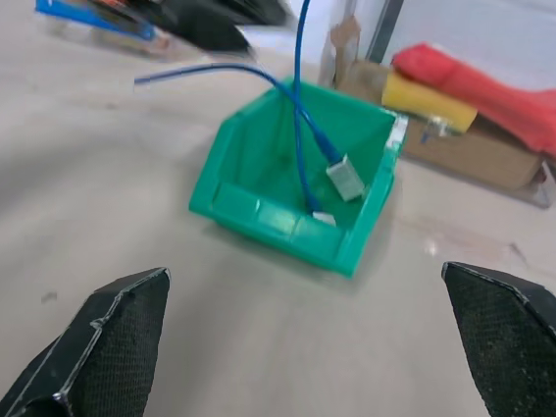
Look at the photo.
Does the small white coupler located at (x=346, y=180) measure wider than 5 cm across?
nope
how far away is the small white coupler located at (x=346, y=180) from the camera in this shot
Roughly 32.3 cm.
